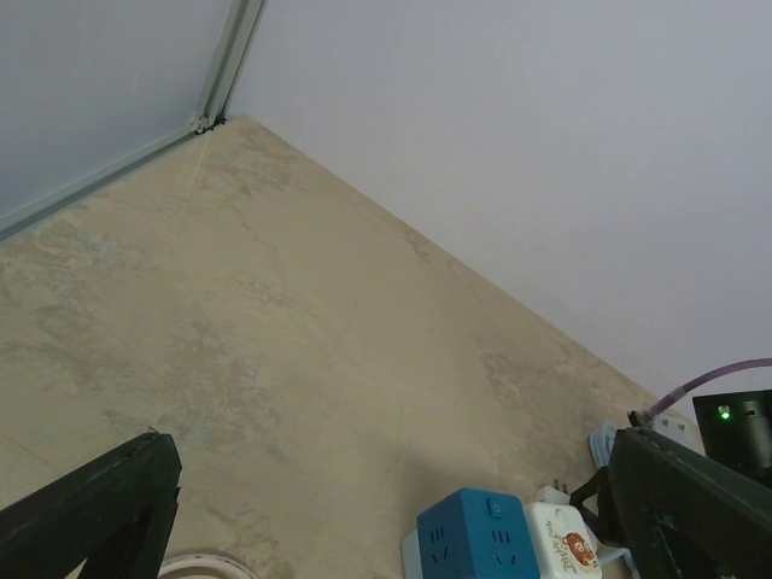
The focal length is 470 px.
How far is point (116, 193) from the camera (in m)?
0.456
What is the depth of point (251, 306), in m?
0.454
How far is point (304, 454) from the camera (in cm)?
38.4
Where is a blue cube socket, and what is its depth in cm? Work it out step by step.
Position in the image: (473, 533)
Endpoints: (417, 533), (528, 533)
Size in the image = 528 − 417 = 111 px
True size ≈ 8.2 cm
Depth = focal length × true size ÷ size in the image = 470 × 8.2 ÷ 111 = 34.7 cm
